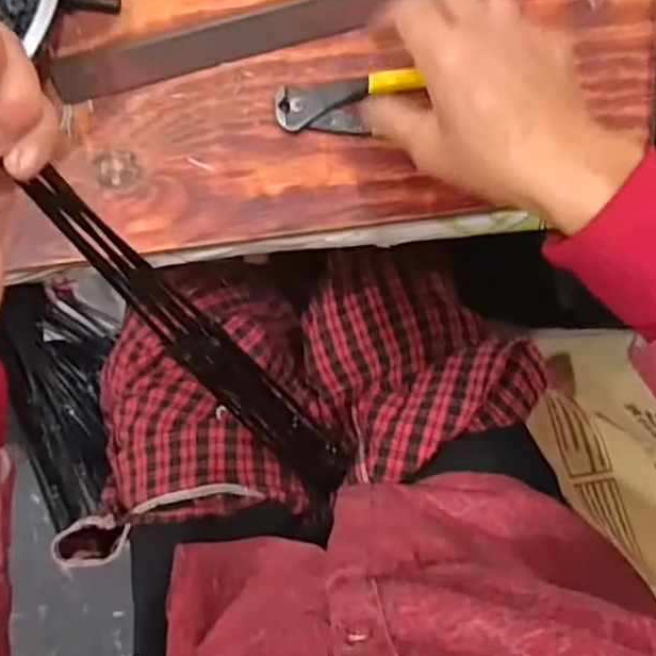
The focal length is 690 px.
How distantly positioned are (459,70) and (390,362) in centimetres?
36.0

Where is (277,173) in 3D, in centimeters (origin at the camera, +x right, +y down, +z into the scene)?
(-3.3, -10.1, 43.9)

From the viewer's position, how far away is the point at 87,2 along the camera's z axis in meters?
0.449

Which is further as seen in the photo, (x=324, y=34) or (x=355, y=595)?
(x=324, y=34)

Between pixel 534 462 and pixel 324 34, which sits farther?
pixel 534 462

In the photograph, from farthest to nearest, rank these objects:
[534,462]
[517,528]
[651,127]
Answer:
[534,462]
[517,528]
[651,127]

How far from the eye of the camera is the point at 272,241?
456 mm

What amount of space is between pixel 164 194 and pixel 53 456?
0.837 m

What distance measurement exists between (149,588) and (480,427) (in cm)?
30.7

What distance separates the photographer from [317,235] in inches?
18.08

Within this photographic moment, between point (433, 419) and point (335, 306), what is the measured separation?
0.152m

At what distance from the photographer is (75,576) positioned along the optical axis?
1174mm

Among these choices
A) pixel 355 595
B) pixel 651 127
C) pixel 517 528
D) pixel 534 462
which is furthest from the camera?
pixel 534 462

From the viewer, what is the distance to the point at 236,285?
27.44 inches

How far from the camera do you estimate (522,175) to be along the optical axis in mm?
303

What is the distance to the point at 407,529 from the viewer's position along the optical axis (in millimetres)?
461

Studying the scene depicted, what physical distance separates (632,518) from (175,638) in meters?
0.654

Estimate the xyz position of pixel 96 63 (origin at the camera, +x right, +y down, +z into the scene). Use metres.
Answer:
(-0.148, -0.170, 0.425)

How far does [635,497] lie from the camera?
2.952ft

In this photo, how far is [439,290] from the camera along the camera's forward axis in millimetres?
662

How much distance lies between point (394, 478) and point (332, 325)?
0.163 m

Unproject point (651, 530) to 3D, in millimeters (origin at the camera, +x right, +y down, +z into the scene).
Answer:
(403, 251, 885)
